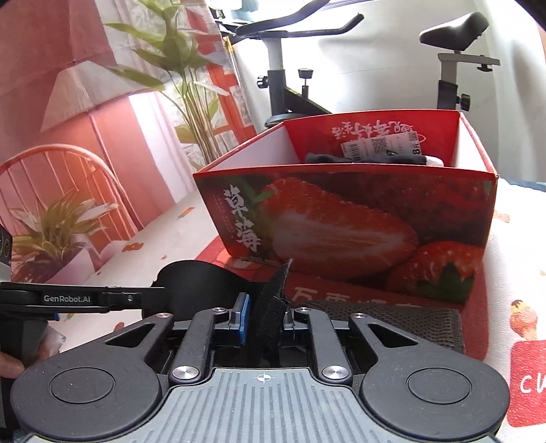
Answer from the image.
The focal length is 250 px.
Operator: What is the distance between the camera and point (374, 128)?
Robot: 13.0 inches.
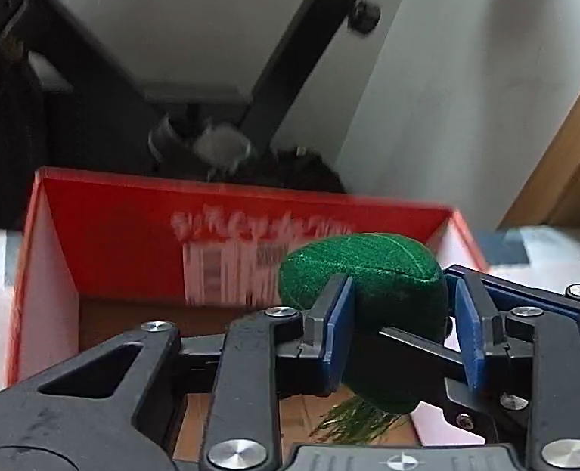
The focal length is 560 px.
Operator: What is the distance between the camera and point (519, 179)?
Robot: 28.6 inches.
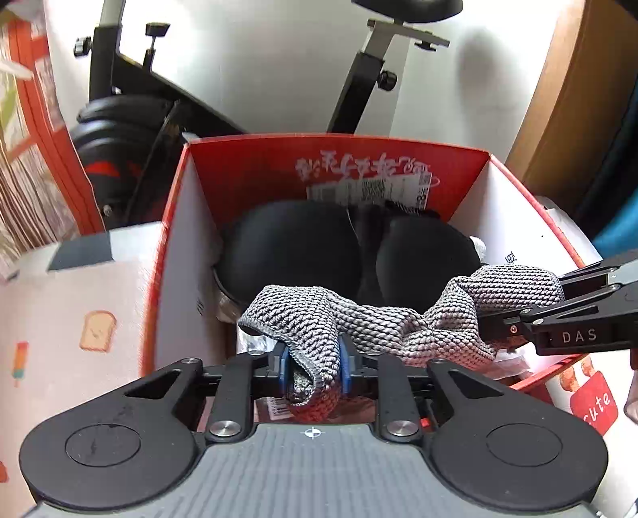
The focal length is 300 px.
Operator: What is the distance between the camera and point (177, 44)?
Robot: 24.7 inches.
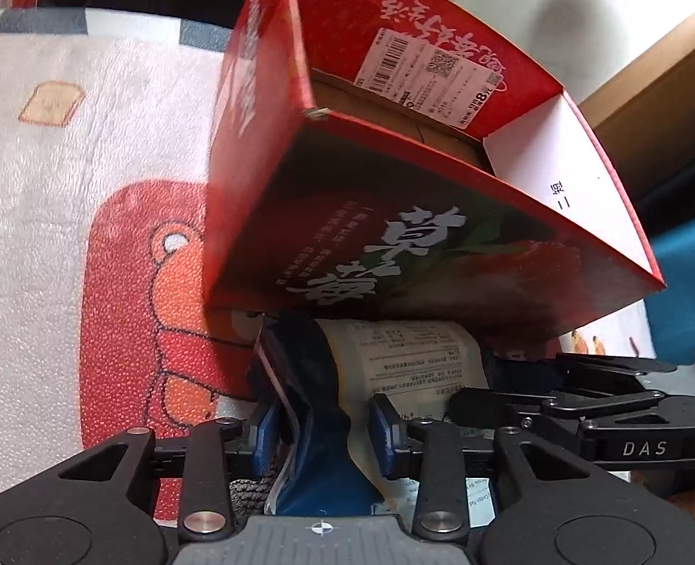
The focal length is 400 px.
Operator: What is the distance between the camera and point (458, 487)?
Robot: 2.6 inches.
